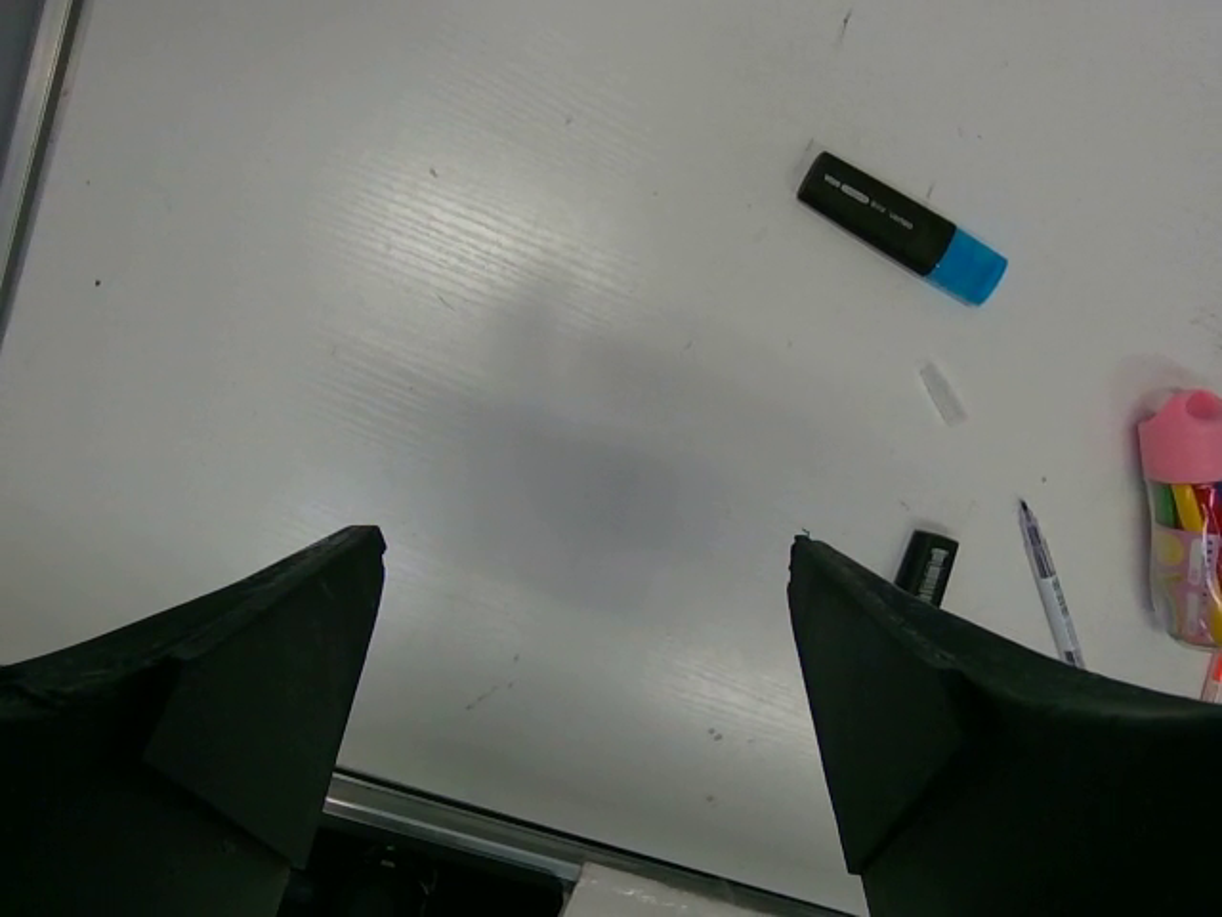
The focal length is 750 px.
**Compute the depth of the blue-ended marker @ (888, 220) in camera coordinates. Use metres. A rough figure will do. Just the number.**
0.34

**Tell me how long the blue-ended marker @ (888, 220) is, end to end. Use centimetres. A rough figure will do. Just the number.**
11

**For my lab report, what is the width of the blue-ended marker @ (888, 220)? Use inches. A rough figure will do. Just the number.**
1

